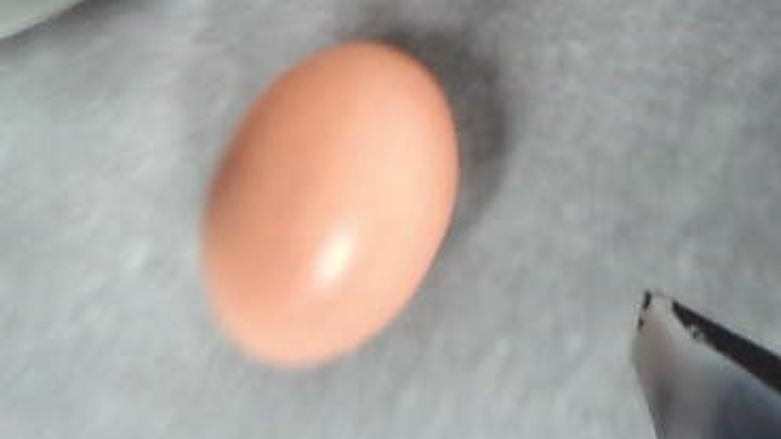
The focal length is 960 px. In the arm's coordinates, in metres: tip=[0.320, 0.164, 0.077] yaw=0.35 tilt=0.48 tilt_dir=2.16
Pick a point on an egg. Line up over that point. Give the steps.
Egg: pixel (329, 203)
Going straight down, the gripper lands at: (326, 300)
Error right in the image ≈ 0.000 m
Error up in the image ≈ 0.016 m
Image right, in the arm's axes = (cos(yaw), sin(yaw)) = (cos(0.35), sin(0.35)) = (0.939, 0.343)
Image up, in the arm's axes = (-sin(yaw), cos(yaw)) = (-0.343, 0.939)
Move = error right × image right + error up × image up = 0.000 × (0.939, 0.343) + 0.016 × (-0.343, 0.939) = (-0.005, 0.015) m
Goal = tip + move = (0.320, 0.164) + (-0.005, 0.015) = (0.315, 0.179) m
Distance to move = √((-0.005)² + 0.015²) = 0.016 m
Lined up already (within 0.02 m)? 0.016 < 0.02, so yes
